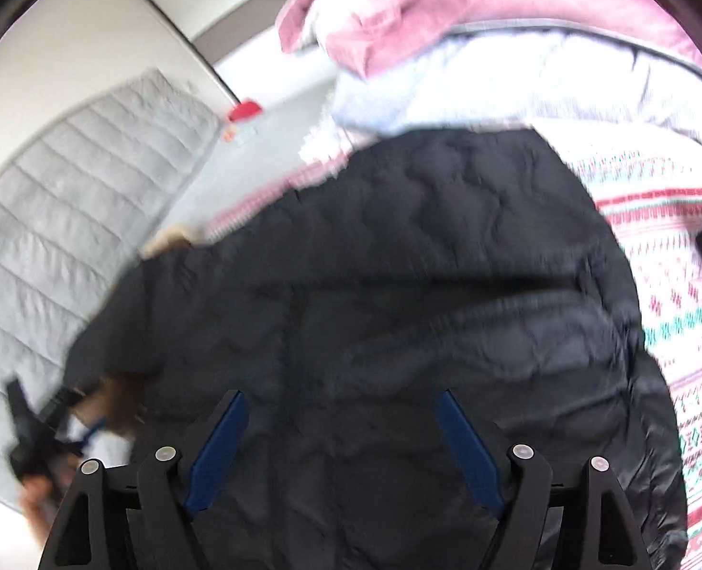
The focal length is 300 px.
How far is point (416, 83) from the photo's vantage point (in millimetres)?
290

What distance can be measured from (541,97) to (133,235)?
3.219 feet

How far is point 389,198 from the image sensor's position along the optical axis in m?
0.292

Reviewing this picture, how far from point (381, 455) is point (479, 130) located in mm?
346

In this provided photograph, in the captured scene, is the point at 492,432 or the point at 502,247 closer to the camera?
the point at 492,432

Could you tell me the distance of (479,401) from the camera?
15.2cm

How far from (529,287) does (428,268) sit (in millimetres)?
78

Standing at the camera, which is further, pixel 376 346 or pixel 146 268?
pixel 146 268

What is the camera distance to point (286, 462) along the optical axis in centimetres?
18.3

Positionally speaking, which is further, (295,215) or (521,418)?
(295,215)

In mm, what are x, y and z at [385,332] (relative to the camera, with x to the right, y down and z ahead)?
(25, 34, 211)

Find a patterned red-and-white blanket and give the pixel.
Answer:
[679, 275]

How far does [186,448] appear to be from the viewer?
66 millimetres

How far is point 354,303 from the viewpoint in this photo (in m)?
0.243

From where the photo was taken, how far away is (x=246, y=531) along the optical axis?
0.152m

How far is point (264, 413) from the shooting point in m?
0.216

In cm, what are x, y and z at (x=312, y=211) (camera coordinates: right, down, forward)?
(-4.7, -9.1, 35.5)

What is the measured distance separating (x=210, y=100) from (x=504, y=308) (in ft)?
5.974
